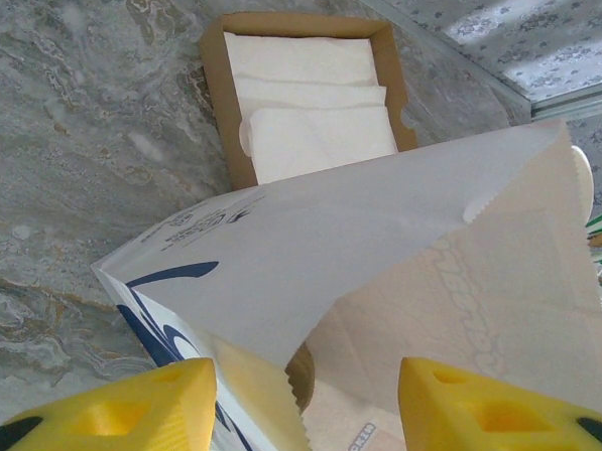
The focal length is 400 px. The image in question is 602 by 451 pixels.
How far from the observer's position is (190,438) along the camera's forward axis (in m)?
0.07

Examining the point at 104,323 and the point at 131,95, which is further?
the point at 131,95

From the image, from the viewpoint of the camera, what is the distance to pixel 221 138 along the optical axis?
369 millimetres

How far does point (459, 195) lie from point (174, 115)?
0.31 metres

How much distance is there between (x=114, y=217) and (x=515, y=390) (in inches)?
12.47

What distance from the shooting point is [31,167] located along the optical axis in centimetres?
29.0

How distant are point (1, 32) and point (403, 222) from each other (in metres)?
0.34

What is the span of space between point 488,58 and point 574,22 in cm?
12.5

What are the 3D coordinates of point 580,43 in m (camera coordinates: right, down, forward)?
(0.427, -0.279, 0.603)

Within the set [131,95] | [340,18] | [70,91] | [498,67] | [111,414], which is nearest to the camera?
[111,414]

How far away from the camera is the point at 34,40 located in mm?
296

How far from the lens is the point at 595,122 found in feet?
2.40

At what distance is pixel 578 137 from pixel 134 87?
0.79m

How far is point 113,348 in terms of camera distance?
0.31 metres

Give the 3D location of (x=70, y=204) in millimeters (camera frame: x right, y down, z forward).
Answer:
(-178, -16, 303)

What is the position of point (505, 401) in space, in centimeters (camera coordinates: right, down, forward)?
(3.6, 3.1, 6.8)

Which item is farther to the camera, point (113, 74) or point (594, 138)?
point (594, 138)

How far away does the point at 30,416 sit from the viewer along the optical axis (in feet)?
0.21

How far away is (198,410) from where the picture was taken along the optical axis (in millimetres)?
79

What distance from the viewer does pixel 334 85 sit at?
430mm

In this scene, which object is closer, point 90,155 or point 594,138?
point 90,155

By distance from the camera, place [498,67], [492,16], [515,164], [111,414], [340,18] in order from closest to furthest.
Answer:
[111,414], [515,164], [340,18], [492,16], [498,67]

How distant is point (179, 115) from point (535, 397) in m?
0.35
